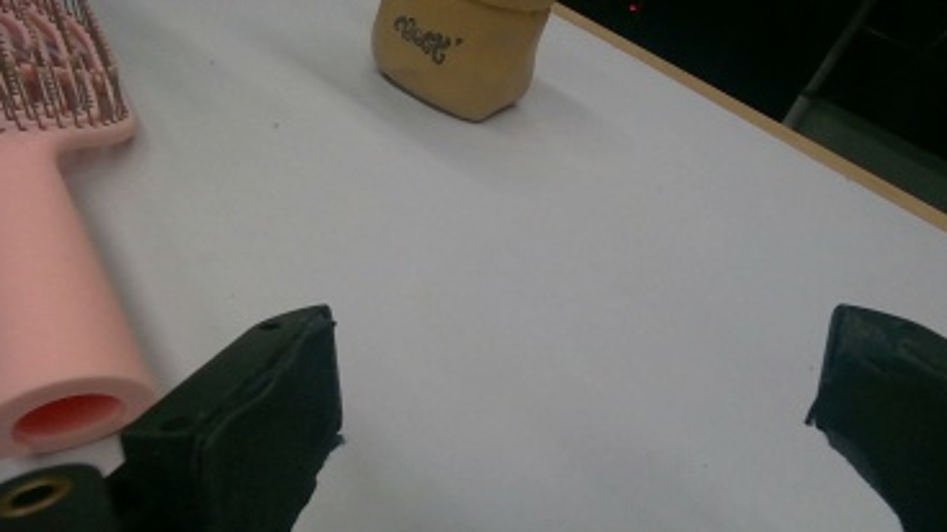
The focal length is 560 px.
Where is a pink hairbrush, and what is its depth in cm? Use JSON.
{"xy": [68, 376], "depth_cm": 11.0}
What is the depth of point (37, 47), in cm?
20.4
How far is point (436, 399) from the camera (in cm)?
16.2
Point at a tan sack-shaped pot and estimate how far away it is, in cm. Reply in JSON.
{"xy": [454, 29], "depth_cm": 25.6}
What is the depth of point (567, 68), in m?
0.381
